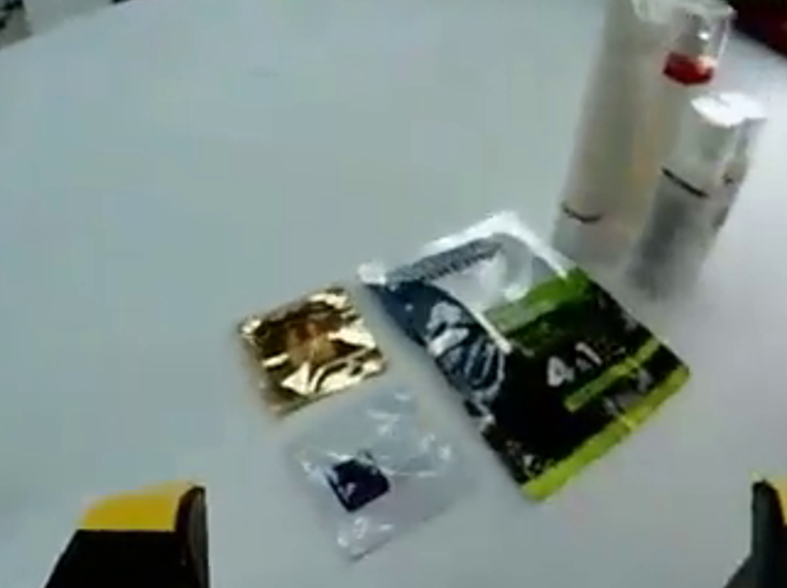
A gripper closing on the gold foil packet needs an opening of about 6 centimeters.
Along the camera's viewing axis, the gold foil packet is 26 centimeters out.
